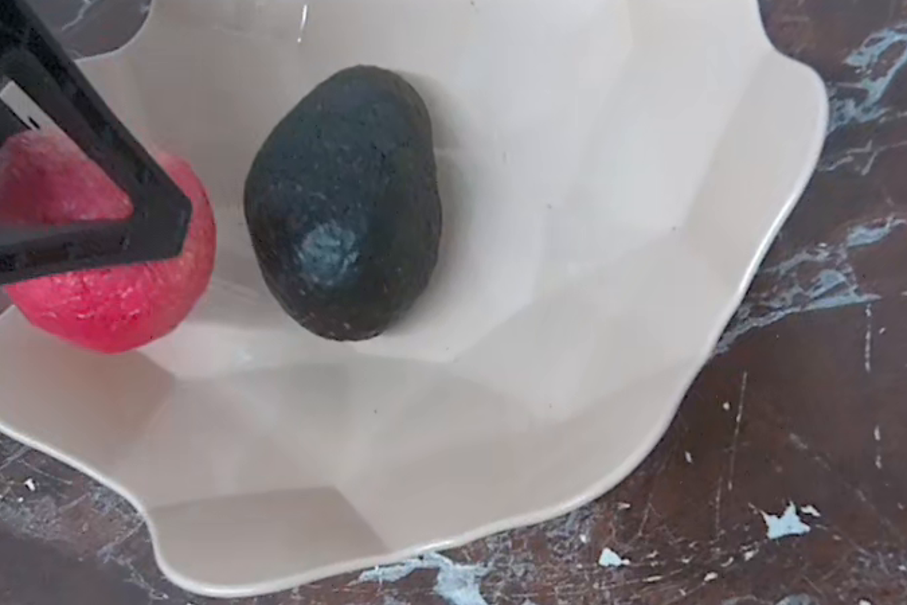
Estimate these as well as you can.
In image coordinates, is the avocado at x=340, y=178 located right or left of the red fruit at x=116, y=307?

right

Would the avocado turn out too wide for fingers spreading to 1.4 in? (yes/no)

yes

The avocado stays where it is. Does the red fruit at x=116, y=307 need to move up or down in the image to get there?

up

